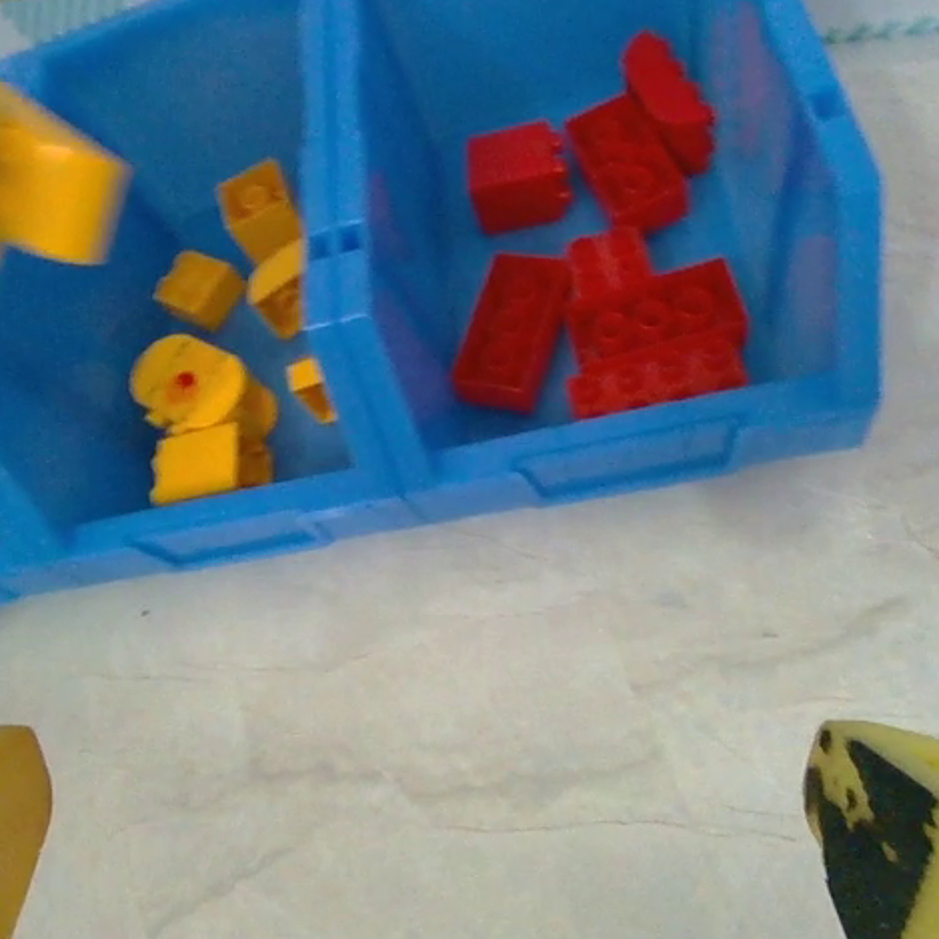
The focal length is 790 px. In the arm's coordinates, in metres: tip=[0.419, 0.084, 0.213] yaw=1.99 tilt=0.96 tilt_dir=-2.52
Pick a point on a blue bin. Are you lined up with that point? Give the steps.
Blue bin: pixel (357, 85)
Where the gripper would land if it went straight down: (592, 833)
Gap right in the picture ≈ -0.044 m
Gap up in the picture ≈ 0.242 m
Picture right, in the arm's axes = (cos(yaw), sin(yaw)) = (cos(1.99), sin(1.99)) = (-0.407, 0.913)
Picture up, in the arm's axes = (-sin(yaw), cos(yaw)) = (-0.913, -0.407)
Move = gap right × picture right + gap up × picture up = -0.044 × (-0.407, 0.913) + 0.242 × (-0.913, -0.407) = (-0.203, -0.139) m
Target = tip + move = (0.419, 0.084) + (-0.203, -0.139) = (0.216, -0.055) m
Length of the move = √((-0.203)² + (-0.139)²) = 0.246 m
Lined up (within 0.02 m)? 0.246 ≥ 0.02, so no
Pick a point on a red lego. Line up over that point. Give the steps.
Red lego: pixel (505, 357)
Where the gripper would land if it went straight down: (592, 833)
Gap right in the picture ≈ -0.012 m
Gap up in the picture ≈ 0.176 m
Picture right, in the arm's axes = (cos(yaw), sin(yaw)) = (cos(1.99), sin(1.99)) = (-0.407, 0.913)
Picture up, in the arm's axes = (-sin(yaw), cos(yaw)) = (-0.913, -0.407)
Move = gap right × picture right + gap up × picture up = -0.012 × (-0.407, 0.913) + 0.176 × (-0.913, -0.407) = (-0.156, -0.083) m
Target = tip + move = (0.419, 0.084) + (-0.156, -0.083) = (0.263, 0.001) m
Length of the move = √((-0.156)² + (-0.083)²) = 0.177 m
Lined up before moving (within 0.02 m)? 0.177 ≥ 0.02, so no
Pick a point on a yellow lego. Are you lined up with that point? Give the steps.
Yellow lego: pixel (203, 287)
Where the gripper would land if it went straight down: (592, 833)
Gap right in the picture ≈ -0.162 m
Gap up in the picture ≈ 0.252 m
Picture right, in the arm's axes = (cos(yaw), sin(yaw)) = (cos(1.99), sin(1.99)) = (-0.407, 0.913)
Picture up, in the arm's axes = (-sin(yaw), cos(yaw)) = (-0.913, -0.407)
Move = gap right × picture right + gap up × picture up = -0.162 × (-0.407, 0.913) + 0.252 × (-0.913, -0.407) = (-0.164, -0.250) m
Target = tip + move = (0.419, 0.084) + (-0.164, -0.250) = (0.255, -0.166) m
Length of the move = √((-0.164)² + (-0.250)²) = 0.299 m
Lined up (within 0.02 m)? 0.299 ≥ 0.02, so no
